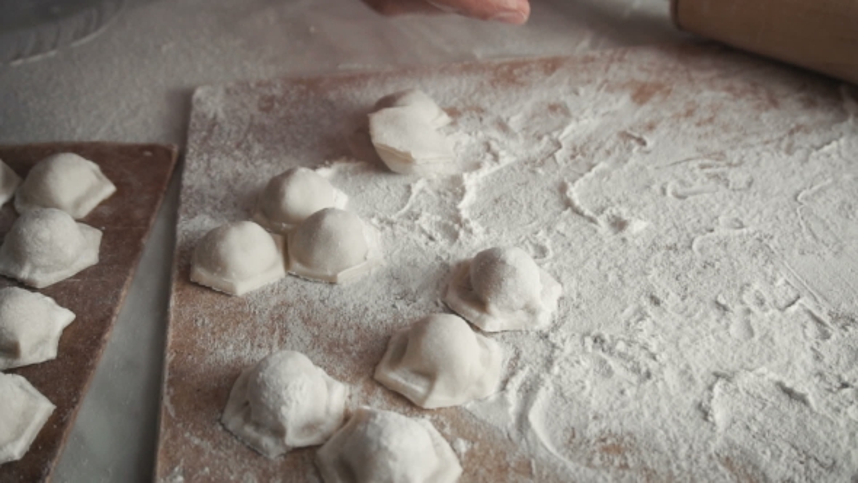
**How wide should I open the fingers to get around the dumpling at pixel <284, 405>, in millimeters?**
Something like 39 millimeters.

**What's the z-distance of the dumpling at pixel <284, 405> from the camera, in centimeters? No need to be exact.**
The camera is 34 centimeters from the dumpling at pixel <284, 405>.

